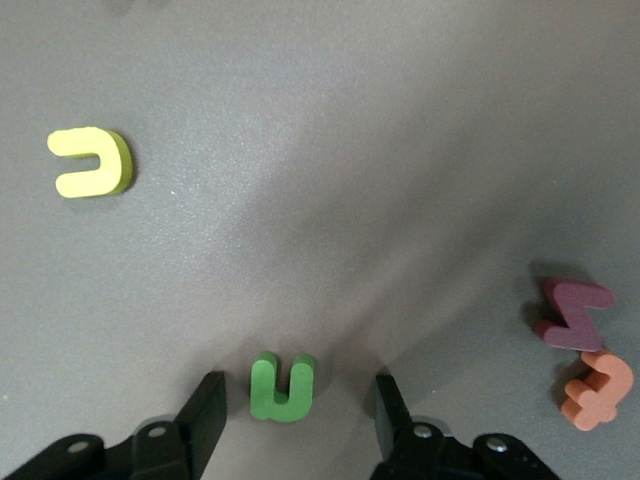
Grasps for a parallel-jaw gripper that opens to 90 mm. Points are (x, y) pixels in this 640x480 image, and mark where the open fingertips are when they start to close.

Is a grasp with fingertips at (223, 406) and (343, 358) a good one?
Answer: Yes

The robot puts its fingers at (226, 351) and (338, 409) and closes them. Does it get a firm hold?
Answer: Yes

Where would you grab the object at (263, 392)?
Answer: [[225, 379], [340, 385]]

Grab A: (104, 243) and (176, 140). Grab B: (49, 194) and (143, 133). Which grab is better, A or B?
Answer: B

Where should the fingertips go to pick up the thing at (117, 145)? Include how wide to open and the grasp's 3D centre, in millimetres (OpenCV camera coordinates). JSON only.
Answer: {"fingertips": [[34, 165], [161, 160]], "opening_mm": 46, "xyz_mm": [-81, -29, 138]}

